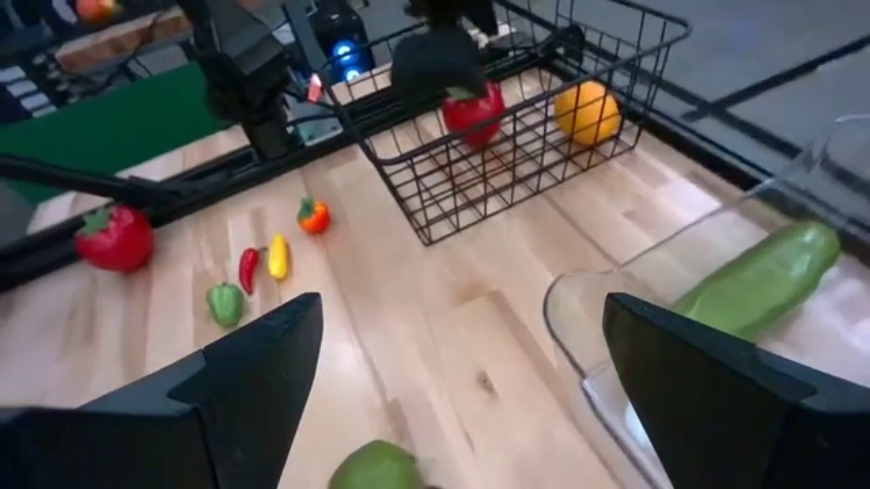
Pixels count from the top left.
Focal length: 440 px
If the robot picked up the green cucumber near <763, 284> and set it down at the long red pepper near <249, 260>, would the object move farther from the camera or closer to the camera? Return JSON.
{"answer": "farther"}
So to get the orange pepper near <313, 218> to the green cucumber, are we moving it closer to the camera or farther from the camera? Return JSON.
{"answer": "closer"}
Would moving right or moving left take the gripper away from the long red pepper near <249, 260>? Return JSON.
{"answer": "right"}
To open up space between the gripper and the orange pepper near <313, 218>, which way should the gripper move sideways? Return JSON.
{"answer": "right"}
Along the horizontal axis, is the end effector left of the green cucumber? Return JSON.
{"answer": true}
